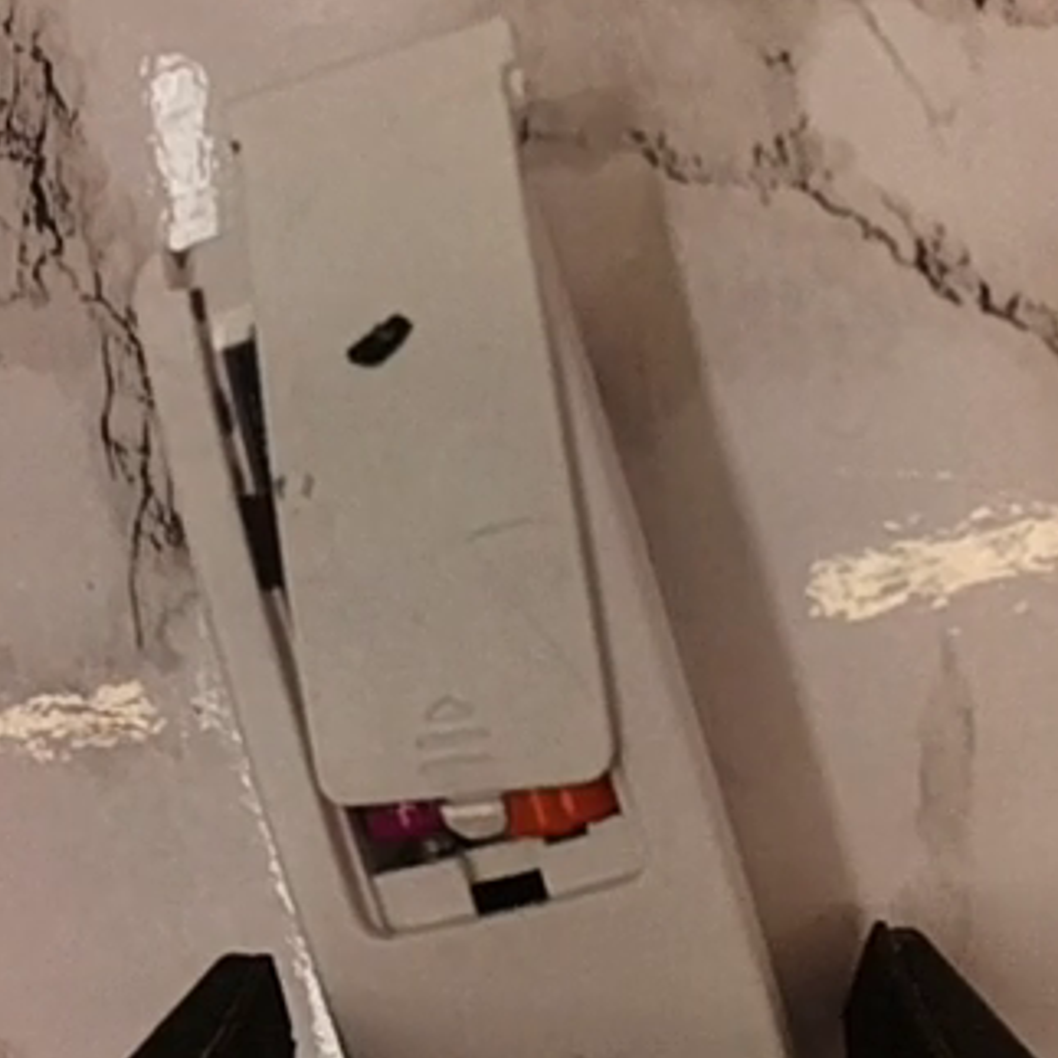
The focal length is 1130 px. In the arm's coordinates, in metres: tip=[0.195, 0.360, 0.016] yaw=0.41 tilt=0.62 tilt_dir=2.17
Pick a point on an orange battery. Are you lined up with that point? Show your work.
Orange battery: pixel (558, 810)
Going straight down, the gripper lands at: (569, 999)
Gap right in the image ≈ 0.002 m
Gap up in the image ≈ 0.021 m
Image right, in the arm's axes = (cos(yaw), sin(yaw)) = (cos(0.41), sin(0.41)) = (0.917, 0.399)
Image up, in the arm's axes = (-sin(yaw), cos(yaw)) = (-0.399, 0.917)
Move = gap right × image right + gap up × image up = 0.002 × (0.917, 0.399) + 0.021 × (-0.399, 0.917) = (-0.007, 0.020) m
Target = tip + move = (0.195, 0.360) + (-0.007, 0.020) = (0.188, 0.380) m
Distance to move = √((-0.007)² + 0.020²) = 0.021 m
Lined up (within 0.02 m)? 0.021 ≥ 0.02, so no
